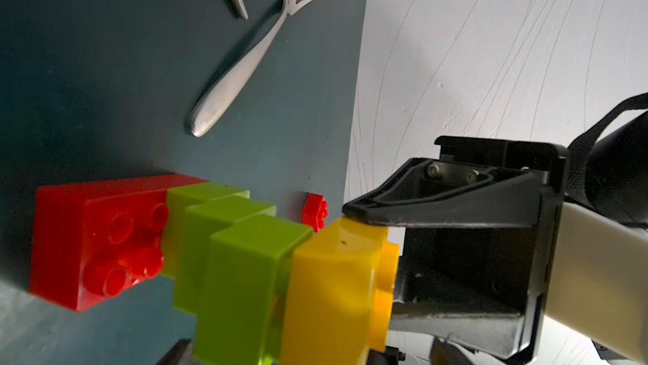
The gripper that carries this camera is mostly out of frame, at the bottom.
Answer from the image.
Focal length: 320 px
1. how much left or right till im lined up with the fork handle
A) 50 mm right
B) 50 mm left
B)
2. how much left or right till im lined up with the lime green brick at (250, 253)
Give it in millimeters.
17 mm left
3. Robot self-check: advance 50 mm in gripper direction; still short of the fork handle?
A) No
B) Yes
B)
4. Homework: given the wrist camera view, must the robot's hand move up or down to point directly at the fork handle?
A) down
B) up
B)
